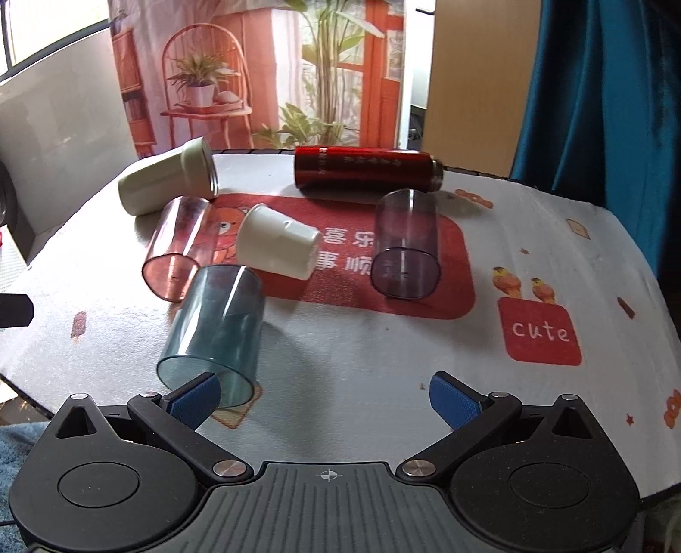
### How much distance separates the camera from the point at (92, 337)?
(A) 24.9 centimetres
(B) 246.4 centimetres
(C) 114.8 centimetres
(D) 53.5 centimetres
(A) 24.9 centimetres

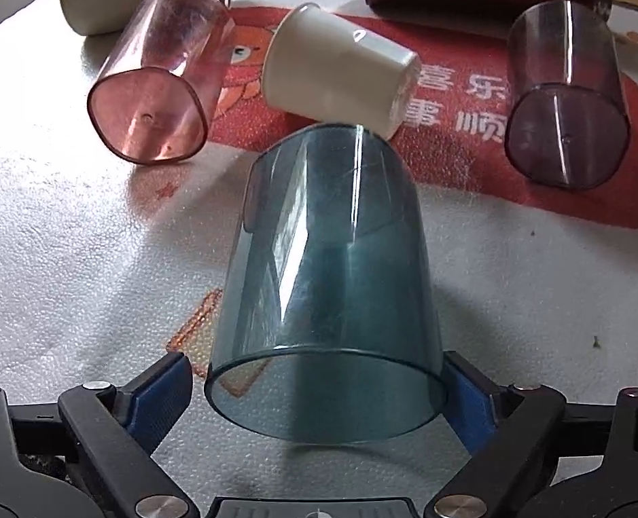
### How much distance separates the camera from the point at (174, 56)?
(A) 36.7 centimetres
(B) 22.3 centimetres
(B) 22.3 centimetres

